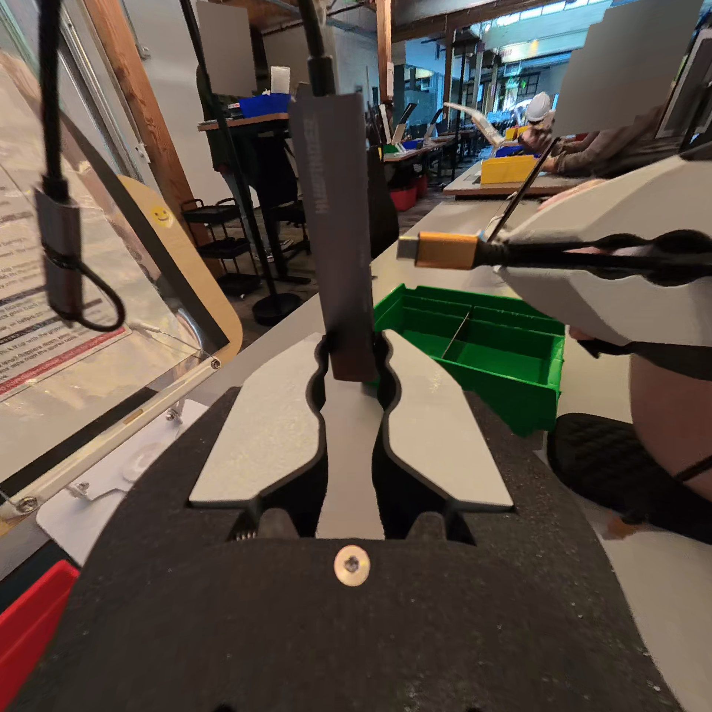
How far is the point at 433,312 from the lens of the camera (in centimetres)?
59.2

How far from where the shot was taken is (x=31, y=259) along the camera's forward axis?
25.9 cm

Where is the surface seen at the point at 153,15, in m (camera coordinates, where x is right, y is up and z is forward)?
(-2.457, 4.125, 3.622)

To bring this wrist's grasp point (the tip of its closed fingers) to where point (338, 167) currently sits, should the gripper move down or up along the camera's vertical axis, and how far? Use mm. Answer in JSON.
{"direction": "up", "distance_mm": 49}

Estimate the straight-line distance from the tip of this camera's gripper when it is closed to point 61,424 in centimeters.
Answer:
29.5

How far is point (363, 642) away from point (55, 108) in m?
0.165

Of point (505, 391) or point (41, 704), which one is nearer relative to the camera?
point (41, 704)

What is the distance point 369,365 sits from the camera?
0.134 m

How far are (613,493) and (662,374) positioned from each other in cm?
13.5

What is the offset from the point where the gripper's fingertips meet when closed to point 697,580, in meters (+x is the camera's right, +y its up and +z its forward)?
(0.310, -0.211, 0.126)

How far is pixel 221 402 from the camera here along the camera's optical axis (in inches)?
3.44

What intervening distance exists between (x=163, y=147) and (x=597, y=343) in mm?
3172

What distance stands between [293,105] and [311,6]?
0.81 inches

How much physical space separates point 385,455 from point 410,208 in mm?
5159

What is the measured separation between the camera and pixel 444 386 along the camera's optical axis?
9.6 cm

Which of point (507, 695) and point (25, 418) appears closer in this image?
point (507, 695)

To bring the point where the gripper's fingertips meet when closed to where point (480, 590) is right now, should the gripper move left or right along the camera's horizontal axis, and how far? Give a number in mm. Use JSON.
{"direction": "right", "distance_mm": 21}

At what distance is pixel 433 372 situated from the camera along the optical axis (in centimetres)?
10.2

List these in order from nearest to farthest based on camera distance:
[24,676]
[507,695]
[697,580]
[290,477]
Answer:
[507,695] → [290,477] → [24,676] → [697,580]

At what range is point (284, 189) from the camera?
2738 mm

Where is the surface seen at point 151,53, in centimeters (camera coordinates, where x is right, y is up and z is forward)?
(-253.5, 374.5, 370.3)

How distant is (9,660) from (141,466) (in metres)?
0.213

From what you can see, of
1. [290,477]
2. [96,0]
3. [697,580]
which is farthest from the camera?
[96,0]

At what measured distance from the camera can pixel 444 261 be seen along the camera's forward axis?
10.5 centimetres

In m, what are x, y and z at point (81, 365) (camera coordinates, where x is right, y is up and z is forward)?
(-0.258, -0.009, 0.280)

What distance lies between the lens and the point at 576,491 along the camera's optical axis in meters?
0.339

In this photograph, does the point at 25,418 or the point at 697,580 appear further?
the point at 697,580
